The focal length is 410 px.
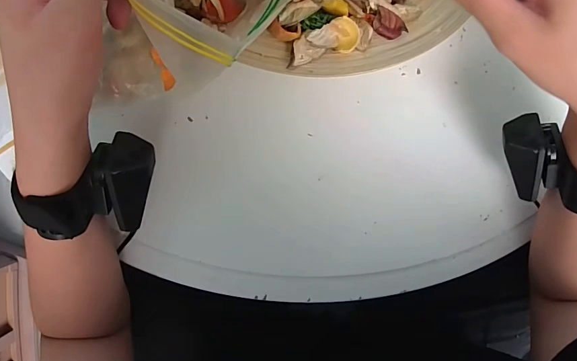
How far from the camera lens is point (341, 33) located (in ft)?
0.85

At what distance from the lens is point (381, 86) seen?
1.014 ft

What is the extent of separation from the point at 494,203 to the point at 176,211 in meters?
0.26

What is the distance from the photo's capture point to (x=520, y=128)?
0.781 feet

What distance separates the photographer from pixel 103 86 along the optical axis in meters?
0.25

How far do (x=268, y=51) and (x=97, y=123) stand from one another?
0.470ft

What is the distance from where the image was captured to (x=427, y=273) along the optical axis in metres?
0.33

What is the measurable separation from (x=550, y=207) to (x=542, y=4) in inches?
7.06

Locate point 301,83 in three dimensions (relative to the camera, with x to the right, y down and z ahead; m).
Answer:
(0.009, -0.072, 0.302)

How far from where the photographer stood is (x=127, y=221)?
0.863ft

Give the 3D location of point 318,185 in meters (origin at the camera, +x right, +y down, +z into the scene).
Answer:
(0.023, 0.004, 0.313)

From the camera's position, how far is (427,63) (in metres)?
0.31

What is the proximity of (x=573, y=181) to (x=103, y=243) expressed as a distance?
0.33 metres

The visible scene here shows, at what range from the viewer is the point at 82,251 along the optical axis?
26.5cm

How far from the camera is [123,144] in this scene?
0.766 ft

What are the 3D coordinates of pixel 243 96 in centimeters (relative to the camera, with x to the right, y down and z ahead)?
(-3.4, -6.3, 30.4)
